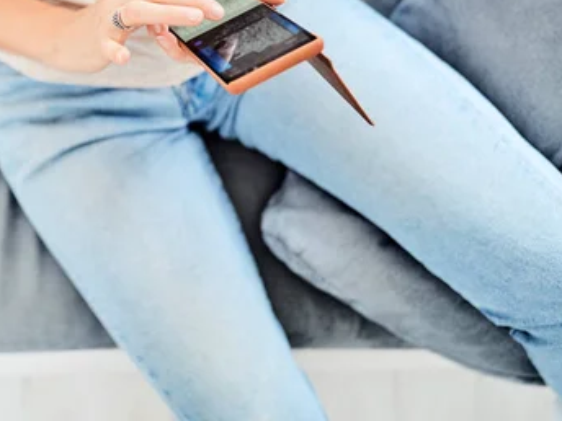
Q1. Estimate how far from the lens the smartphone is.
A1. 1103 millimeters from the camera.

Q2. From this vantage point, how far off is the orange phone case?
A2. Around 1080 millimeters.

Q3. 570 millimeters: is the spot at 325,101 farther than that from the camera? Write 1 for yes and 0 for no.
A3. 1

Q4. If I'm looking through this camera, how far away is the spot at 252,31?
A4. The camera is 1114 millimeters from the spot at 252,31.

Q5. Using depth, how far is the smartphone at 247,41 from the orange phone case at 286,64?
A5. About 42 millimeters, straight-line.

Q6. How far back from the lens is the spot at 0,247?
A6. 1396 millimeters.

Q7. Depth reading at the spot at 391,141?
A7. Maybe 1282 millimeters.

